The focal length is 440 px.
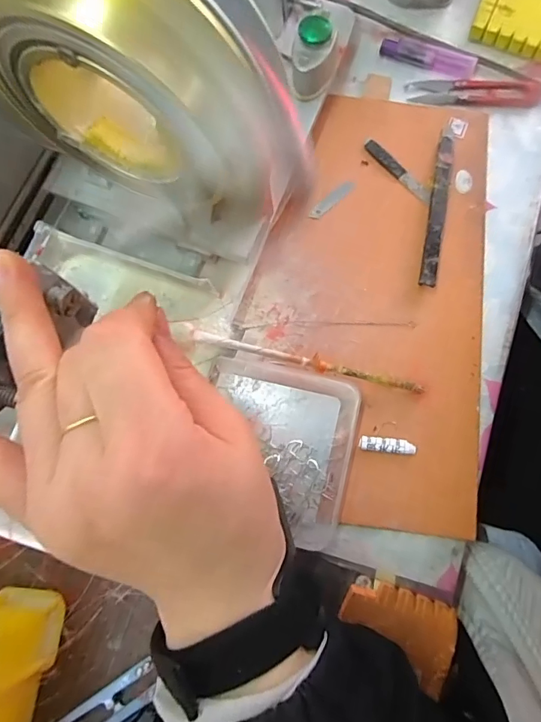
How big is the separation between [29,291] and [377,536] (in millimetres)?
231

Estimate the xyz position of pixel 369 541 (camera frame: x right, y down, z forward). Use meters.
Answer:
(0.065, 0.114, 0.273)

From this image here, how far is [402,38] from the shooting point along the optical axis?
1.152 ft

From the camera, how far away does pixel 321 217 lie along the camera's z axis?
1.075 feet

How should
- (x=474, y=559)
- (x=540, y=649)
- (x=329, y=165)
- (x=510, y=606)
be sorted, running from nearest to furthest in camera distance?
(x=540, y=649) < (x=510, y=606) < (x=474, y=559) < (x=329, y=165)

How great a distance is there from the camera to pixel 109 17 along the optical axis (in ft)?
0.492

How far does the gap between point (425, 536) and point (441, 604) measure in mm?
39

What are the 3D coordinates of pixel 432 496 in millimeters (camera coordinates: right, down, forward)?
(105, 87, 272)

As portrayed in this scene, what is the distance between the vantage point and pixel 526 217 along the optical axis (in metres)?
0.317

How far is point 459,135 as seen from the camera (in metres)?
0.335

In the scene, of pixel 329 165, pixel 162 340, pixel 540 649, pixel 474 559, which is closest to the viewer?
pixel 162 340

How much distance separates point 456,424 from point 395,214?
0.161 meters

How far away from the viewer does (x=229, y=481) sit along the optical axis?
15.9 centimetres

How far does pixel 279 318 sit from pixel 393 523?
156 millimetres

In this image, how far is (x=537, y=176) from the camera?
0.324 meters

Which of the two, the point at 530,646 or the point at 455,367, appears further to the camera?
the point at 455,367

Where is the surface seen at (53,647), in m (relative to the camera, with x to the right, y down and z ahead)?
(-0.128, 0.173, 0.281)

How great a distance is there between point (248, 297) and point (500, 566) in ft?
0.825

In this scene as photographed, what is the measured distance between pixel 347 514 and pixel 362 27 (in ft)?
1.275

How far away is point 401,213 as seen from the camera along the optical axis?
324mm

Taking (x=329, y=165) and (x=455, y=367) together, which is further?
(x=329, y=165)

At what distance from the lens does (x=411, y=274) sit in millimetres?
311
